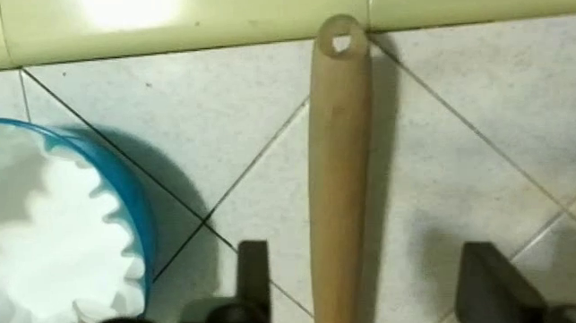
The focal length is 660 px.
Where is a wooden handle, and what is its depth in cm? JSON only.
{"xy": [339, 89], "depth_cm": 25.4}
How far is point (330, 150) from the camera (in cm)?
26.3
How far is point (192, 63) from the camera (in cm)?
27.9
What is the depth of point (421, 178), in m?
0.275
